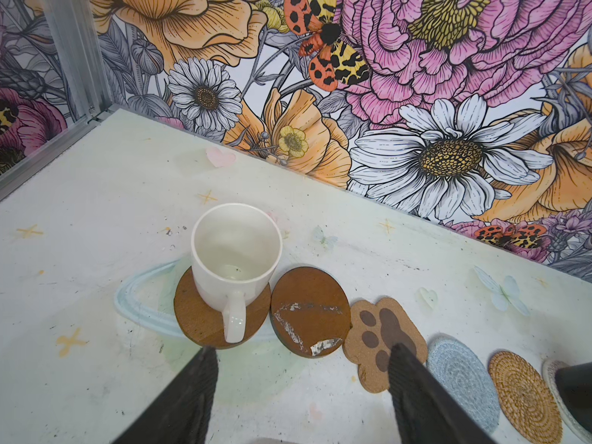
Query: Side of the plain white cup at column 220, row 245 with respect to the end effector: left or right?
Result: left
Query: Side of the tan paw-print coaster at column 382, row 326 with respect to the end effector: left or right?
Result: right
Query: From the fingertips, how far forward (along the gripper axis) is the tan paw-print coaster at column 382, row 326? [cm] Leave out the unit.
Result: 18.7
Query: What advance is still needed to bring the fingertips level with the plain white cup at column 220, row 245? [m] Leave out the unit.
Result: 0.176
